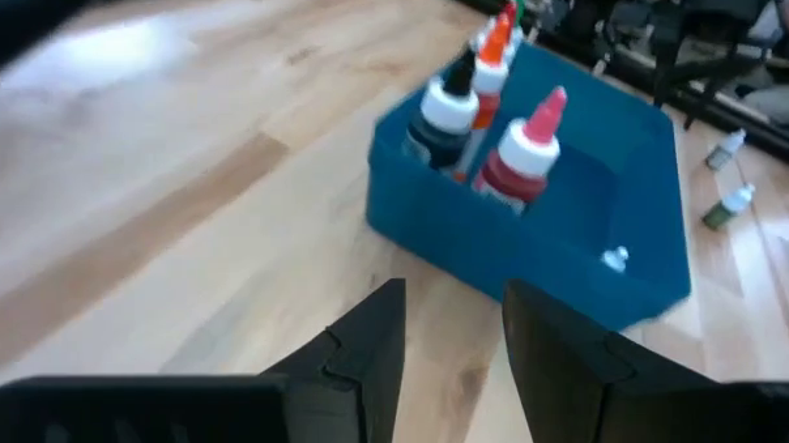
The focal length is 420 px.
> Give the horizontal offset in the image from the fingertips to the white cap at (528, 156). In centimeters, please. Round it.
4 centimeters right.
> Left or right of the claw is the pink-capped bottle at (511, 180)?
Right.
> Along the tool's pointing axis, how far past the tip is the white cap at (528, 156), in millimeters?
107 millimeters.
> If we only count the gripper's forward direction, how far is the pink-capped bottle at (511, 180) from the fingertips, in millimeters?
111 millimeters.
